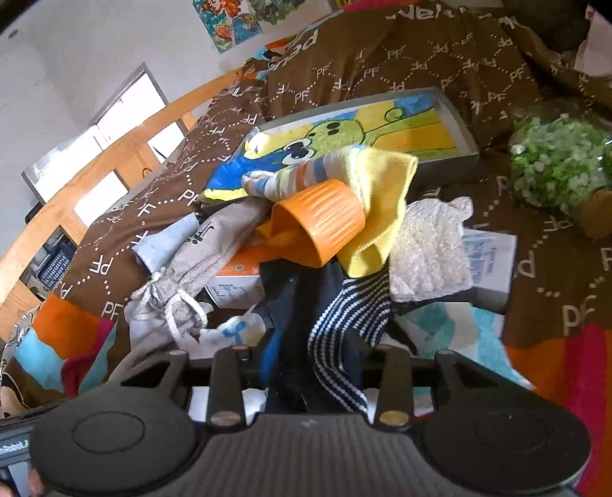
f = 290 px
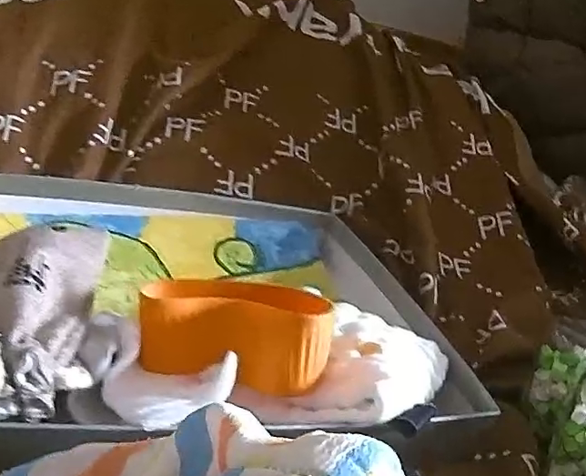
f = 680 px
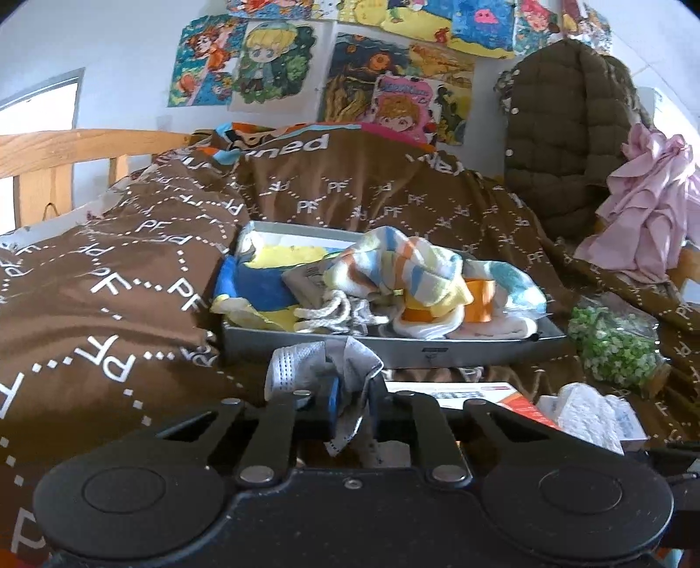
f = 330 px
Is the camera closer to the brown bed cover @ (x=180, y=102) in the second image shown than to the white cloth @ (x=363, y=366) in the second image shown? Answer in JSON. {"result": false}
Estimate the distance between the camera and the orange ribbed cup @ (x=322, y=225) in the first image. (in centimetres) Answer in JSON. {"result_cm": 16.0}
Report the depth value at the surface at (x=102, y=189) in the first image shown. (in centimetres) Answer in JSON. {"result_cm": 54.8}
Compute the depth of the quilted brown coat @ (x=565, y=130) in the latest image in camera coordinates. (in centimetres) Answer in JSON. {"result_cm": 65.2}
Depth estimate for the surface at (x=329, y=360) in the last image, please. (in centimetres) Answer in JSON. {"result_cm": 14.7}
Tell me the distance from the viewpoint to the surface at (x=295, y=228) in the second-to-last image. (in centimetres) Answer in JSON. {"result_cm": 52.9}
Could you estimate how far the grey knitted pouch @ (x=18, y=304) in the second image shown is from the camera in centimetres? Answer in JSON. {"result_cm": 28.1}
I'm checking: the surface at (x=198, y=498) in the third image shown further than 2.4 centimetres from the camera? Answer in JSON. {"result": true}
